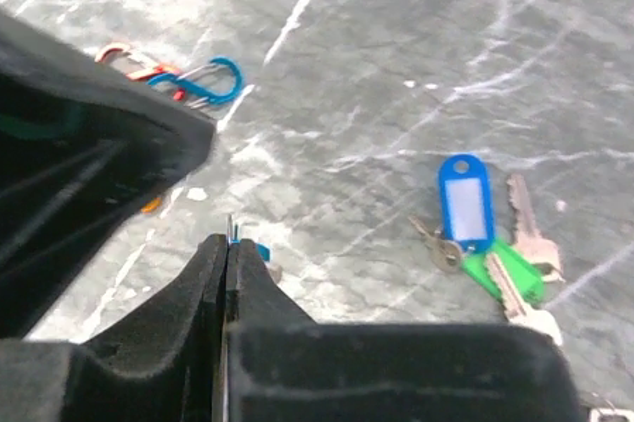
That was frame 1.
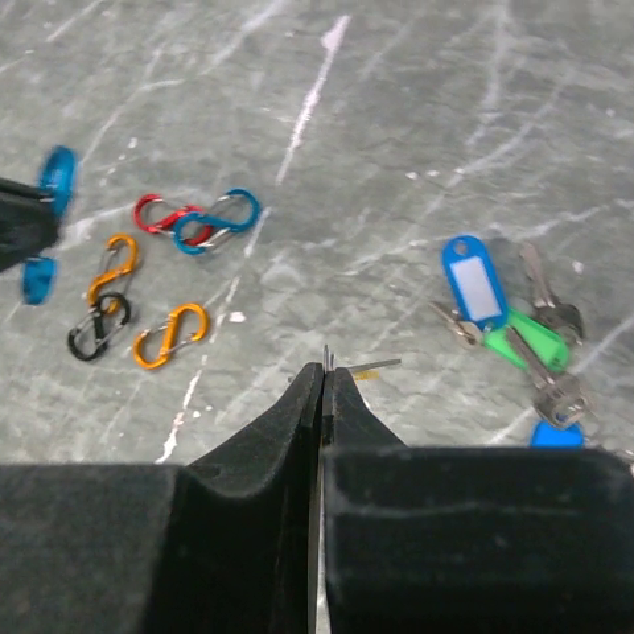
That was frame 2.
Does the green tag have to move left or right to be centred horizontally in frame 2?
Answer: left
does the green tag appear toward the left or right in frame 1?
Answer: right
